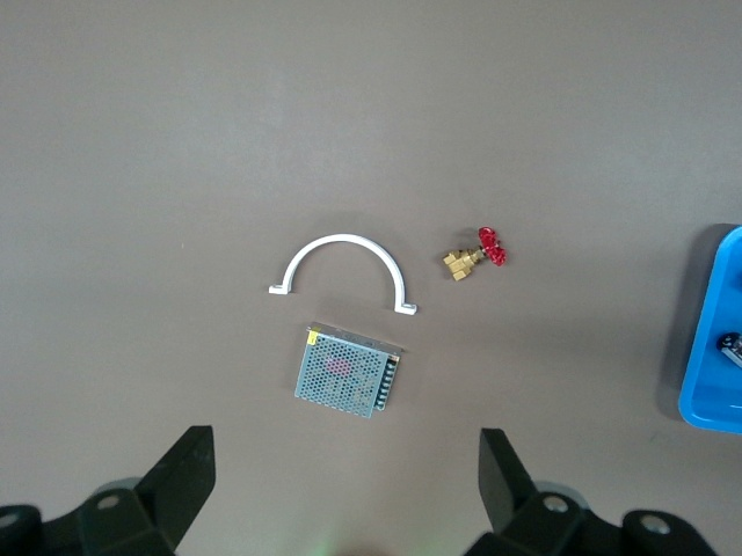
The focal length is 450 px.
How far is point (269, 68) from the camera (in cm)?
57.4
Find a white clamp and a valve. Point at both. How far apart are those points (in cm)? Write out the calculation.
White clamp: pixel (402, 307), depth ~ 59.0 cm
Valve: pixel (459, 261), depth ~ 57.2 cm
Offset across the image ~ 9.3 cm
Depth offset = 59.0 - 57.2 = 1.8 cm
Total distance = sqrt(offset across the image**2 + depth offset**2) = sqrt(9.3**2 + 1.8**2) = 9.5 cm
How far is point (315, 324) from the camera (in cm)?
63.1
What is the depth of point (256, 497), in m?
0.696
